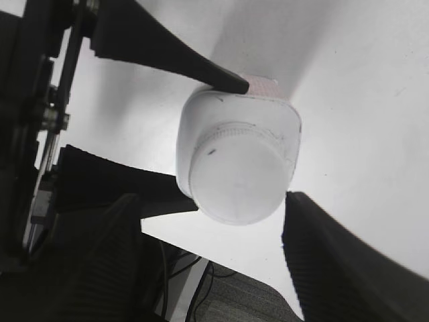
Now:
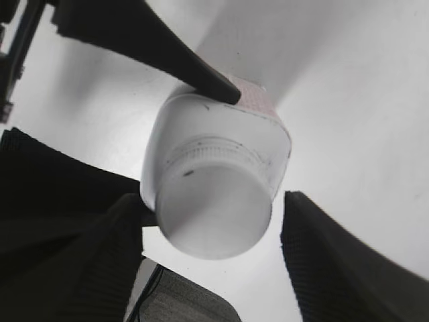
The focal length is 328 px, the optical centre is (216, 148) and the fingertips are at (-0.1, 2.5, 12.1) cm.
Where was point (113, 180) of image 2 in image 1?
[152, 175]
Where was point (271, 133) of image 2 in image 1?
[280, 112]
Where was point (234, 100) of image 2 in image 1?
[244, 90]
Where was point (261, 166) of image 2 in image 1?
[275, 141]
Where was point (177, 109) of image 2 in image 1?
[196, 104]
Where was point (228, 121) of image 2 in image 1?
[240, 107]
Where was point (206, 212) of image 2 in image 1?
[231, 182]
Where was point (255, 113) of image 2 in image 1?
[264, 97]
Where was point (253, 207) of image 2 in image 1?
[270, 174]
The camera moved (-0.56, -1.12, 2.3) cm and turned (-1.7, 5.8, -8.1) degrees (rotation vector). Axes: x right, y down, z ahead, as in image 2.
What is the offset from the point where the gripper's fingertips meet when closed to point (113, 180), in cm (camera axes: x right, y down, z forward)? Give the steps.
Match in image 1: (152, 175)
Lens distortion: small
Without the rotation = (152, 175) rotated by (1.7, -5.8, 8.1) degrees = (114, 154)
Disparity in y = 154 − 180 = -26 px
Pixels from centre = 154 − 148 = 6 px
Depth = (focal length × move down − pixels from centre × move ahead) / disparity = (328 × (-1.12) − 6 × 2.3) / (-26) = (-367.36 − 13.8) / (-26) = -381.16 / (-26) = 14.7 cm
Right of the camera = (x − centre x) × depth / focal length = (113 − 216) × 14.7 / 328 = -4.6 cm
Down from the camera = (y − centre y) × depth / focal length = (180 − 148) × 14.7 / 328 = 1.4 cm
From the fingertips = (right, down, depth) − fingertips = (-4.6, 1.4, 14.7) − (-0.1, 2.5, 12.1) = (-4.5, -1.1, 2.6) cm
Would the fingertips close on that exact spot? no
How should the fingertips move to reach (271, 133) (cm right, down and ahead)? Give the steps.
Match in image 1: (280, 112)
Lens distortion: small
Without the rotation = (280, 112) rotated by (1.7, -5.8, 8.1) degrees = (251, 110)
Disparity in y = 110 − 133 = -23 px
Pixels from centre = 110 − 148 = -38 px
Depth = (focal length × move down − pixels from centre × move ahead) / disparity = (328 × (-1.12) − (-38) × 2.3) / (-23) = (-367.36 − (-87.4)) / (-23) = -279.96 / (-23) = 12.2 cm
Right of the camera = (x − centre x) × depth / focal length = (271 − 216) × 12.2 / 328 = 2.0 cm
Down from the camera = (y − centre y) × depth / focal length = (133 − 148) × 12.2 / 328 = -0.6 cm
From the fingertips = (right, down, depth) − fingertips = (2.0, -0.6, 12.2) − (-0.1, 2.5, 12.1) = (2.1, -3.1, 0.1) cm
Would the fingertips close on that exact spot? no
